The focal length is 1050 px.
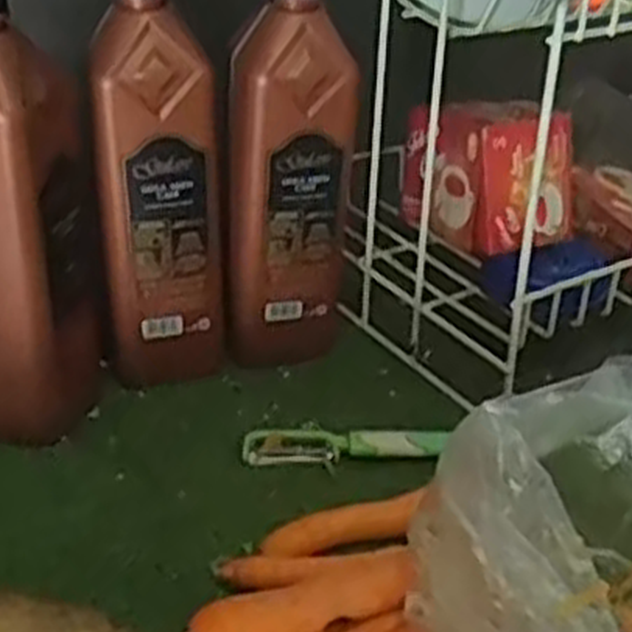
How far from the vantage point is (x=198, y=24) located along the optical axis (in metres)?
1.350

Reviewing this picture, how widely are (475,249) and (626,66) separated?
40.8 centimetres

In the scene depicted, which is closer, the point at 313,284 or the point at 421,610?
the point at 421,610

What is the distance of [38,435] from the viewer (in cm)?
63.0

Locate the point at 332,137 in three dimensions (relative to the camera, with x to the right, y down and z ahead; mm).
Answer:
(10, -109, 642)

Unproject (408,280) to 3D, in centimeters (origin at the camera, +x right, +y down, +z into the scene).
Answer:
(6.4, -2.4, 71.7)

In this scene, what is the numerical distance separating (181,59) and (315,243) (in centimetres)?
14.7

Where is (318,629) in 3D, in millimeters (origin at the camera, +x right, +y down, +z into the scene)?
(1, 142, 484)

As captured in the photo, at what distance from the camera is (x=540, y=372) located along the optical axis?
28.70 inches

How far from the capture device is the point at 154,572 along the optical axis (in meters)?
0.540

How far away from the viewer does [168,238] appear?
0.641 m

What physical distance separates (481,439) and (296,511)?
0.511ft

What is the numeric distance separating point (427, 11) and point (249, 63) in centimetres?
11.7

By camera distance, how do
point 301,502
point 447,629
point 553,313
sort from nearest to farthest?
point 447,629, point 301,502, point 553,313

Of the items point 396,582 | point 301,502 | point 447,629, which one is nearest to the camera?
point 447,629

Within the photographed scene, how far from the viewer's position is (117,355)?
683 mm

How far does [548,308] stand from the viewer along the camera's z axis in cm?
65.3

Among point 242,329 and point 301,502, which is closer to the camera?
point 301,502

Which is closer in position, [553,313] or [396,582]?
[396,582]

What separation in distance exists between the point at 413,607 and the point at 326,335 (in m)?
0.278

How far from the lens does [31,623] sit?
0.490 metres

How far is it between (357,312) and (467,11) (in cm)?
23.5

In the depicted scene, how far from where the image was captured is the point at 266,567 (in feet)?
1.718
